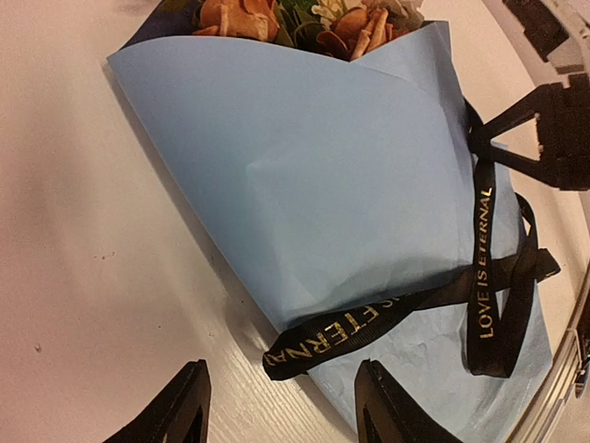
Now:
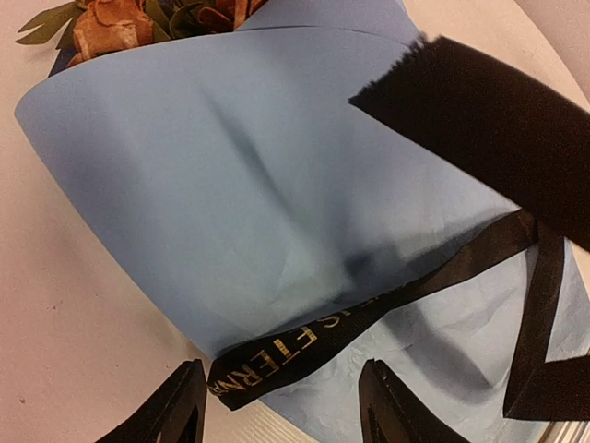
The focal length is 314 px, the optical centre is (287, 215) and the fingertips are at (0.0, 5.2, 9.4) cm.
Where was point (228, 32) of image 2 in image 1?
[344, 60]
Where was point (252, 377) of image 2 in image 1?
[322, 344]
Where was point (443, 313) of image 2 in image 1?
[445, 323]
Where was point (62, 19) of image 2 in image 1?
out of view
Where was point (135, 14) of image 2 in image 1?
[268, 12]
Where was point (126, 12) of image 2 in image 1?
[262, 7]
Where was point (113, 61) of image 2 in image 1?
[248, 47]
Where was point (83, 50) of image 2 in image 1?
[222, 25]
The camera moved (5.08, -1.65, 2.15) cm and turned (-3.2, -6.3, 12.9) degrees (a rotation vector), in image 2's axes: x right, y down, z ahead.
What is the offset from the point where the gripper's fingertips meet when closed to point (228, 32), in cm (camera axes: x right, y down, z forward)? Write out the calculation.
In image 1: (344, 60)
Lens distortion: too large to triangulate
Estimated depth ≈ 11.9 cm
Right of the camera ≈ -2.6 cm
Down from the camera ≈ -7.9 cm
From the fingertips = (right, down, depth) − fingertips = (-2.6, -7.9, 11.9) − (0.0, 5.2, 9.4) = (-2.6, -13.1, 2.5) cm
Between the fingers? no
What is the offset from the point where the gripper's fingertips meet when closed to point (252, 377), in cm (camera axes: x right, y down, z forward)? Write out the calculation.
In image 1: (322, 344)
Lens distortion: large, but it has little effect on this depth
With the camera's turn undone = (322, 344) rotated by (3.2, 6.3, -12.9) degrees = (382, 312)
Parallax in x = 382 − 252 = 130 px
Pixels from centre = 382 − 287 = 95 px
Depth = (focal length × move right − pixels from centre × move ahead) / parallax = (314 × 5.08 − 95 × 2.15) / 130 = (1595.12 − 204.25) / 130 = 1390.87 / 130 = 10.7 cm
Right of the camera ≈ -1.3 cm
Down from the camera ≈ 6.0 cm
From the fingertips = (right, down, depth) − fingertips = (-1.3, 6.0, 10.7) − (0.0, 5.2, 9.4) = (-1.3, 0.8, 1.3) cm
Between the fingers? maybe
